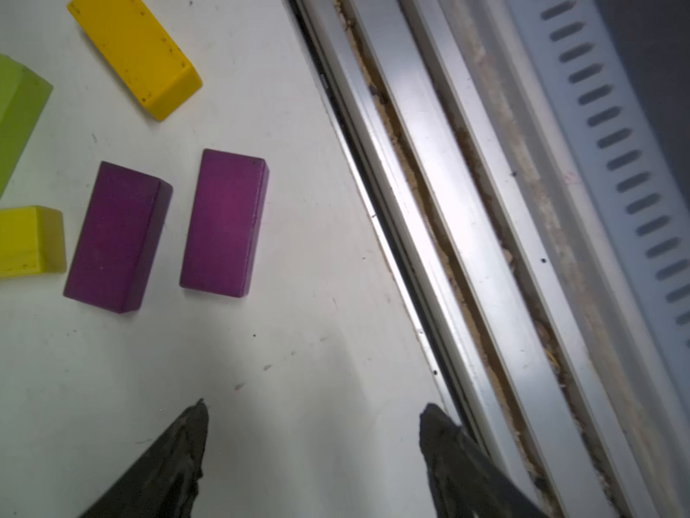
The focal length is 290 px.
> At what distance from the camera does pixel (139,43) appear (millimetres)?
122
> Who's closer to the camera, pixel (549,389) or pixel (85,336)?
pixel (85,336)
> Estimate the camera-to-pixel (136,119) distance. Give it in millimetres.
135
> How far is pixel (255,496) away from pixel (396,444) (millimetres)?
72
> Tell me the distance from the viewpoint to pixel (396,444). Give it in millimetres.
146
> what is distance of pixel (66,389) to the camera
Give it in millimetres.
128
